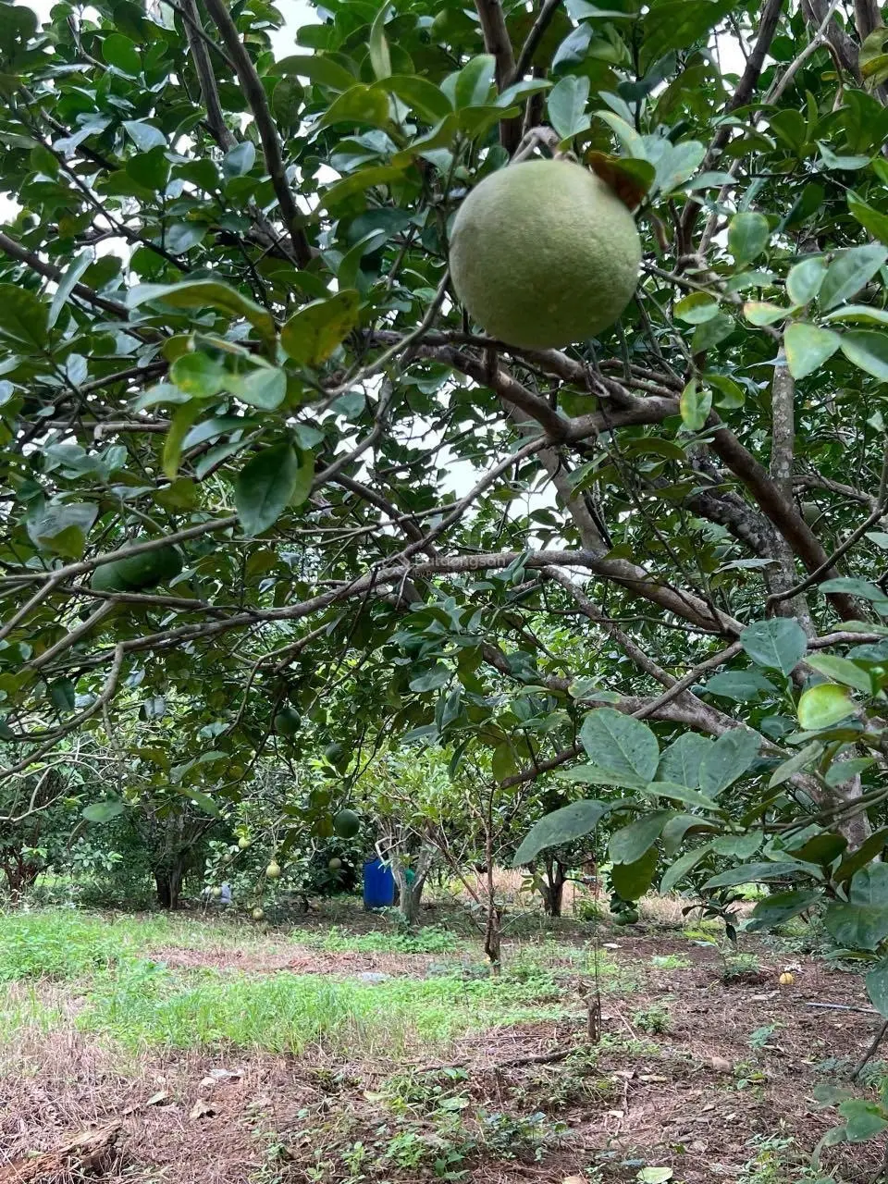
Find the distance between the large green pomelo @ column 545, row 254 and the glossy green leaf @ column 561, row 829. Answer in cm. Round it.
Answer: 45 centimetres
Is the camera more than 200 centimetres away from the glossy green leaf @ column 561, row 829? True or false?
Answer: false
Distance of the green leaf @ column 207, row 300 from the lens? Answer in cm. Round it.
Answer: 76 centimetres
What's the straight distance from the spot at column 544, row 203 over to the green leaf @ column 207, row 300? Answer in cm. Round it.
Answer: 30 centimetres
what's the real distance the spot at column 265, row 498 to the spot at column 659, row 52
Answer in cm. Round it.
Answer: 67 centimetres
Camera-to-large green pomelo @ column 545, row 254 range? Answer in cm. Round it.
Answer: 92 centimetres
